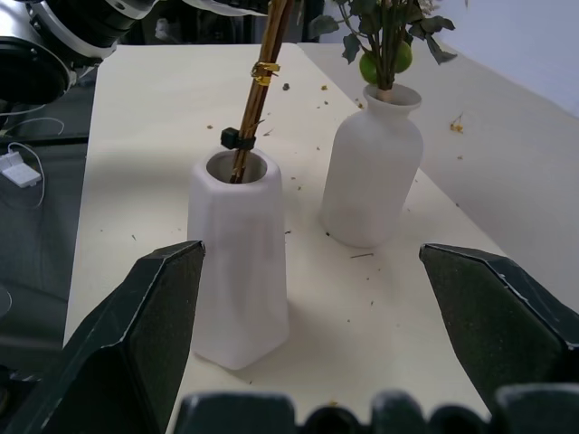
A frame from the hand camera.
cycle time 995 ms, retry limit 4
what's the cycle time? The cycle time is 995 ms.
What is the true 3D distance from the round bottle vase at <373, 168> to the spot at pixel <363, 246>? Best guess: 8.3 cm.
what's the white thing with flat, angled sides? a hexagonal vase
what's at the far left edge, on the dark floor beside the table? a small white box with a cable
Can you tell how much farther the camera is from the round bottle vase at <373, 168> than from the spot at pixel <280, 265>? Something like 7.4 cm.
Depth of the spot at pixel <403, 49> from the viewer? The spot at pixel <403, 49> sits about 26.4 cm away.
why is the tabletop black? It isn't black, the tabletop is a pale cream or white.
